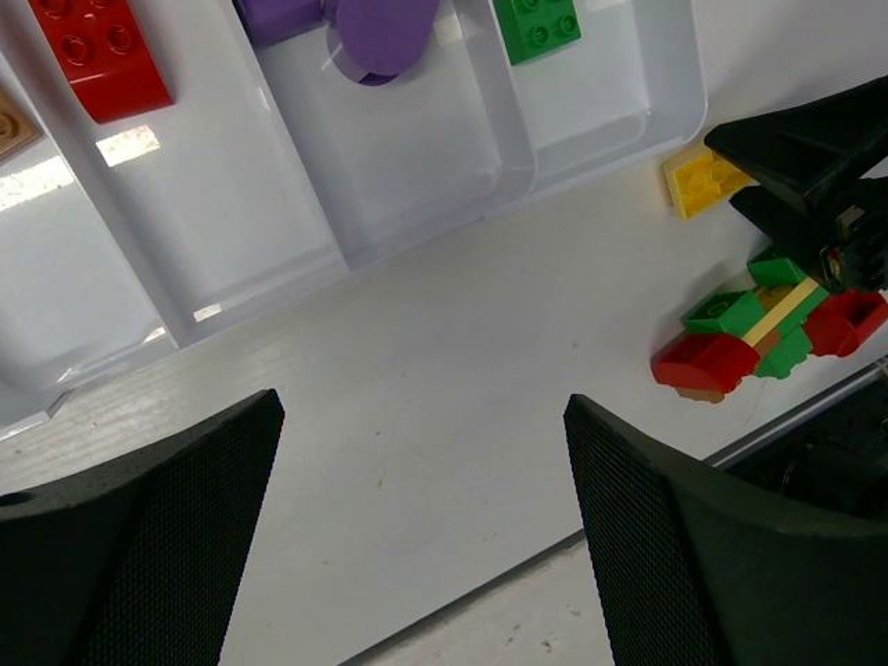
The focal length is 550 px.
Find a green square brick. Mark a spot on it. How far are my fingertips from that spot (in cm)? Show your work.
Where the fingertips would meet: at (420, 401), depth: about 14.9 cm
Green square brick: at (772, 269), depth: about 34.8 cm
Forward = object depth - fingertip depth = 34.8 - 14.9 = 19.9 cm
Right of the fingertips: about 21.9 cm
Down from the fingertips: about -6.1 cm
Distance = sqrt(forward^2 + right^2 + down^2) = sqrt(19.9^2 + 21.9^2 + (-6.1)^2) = 30.2 cm
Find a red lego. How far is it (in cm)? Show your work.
Pixel: (93, 35)
Edge pixels: (63, 70), (140, 32)
Size in pixels = sqrt((140 - 63)^2 + (70 - 32)^2) = 86 px
Physical size: about 3.2 cm
Distance = focal length * physical size / size in pixels = 550 * 3.2 / 86 = 20.5 cm
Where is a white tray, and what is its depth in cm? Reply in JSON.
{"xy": [158, 228], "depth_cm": 24.2}
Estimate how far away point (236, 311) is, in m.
0.256
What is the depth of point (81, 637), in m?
0.072
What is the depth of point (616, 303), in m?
0.340
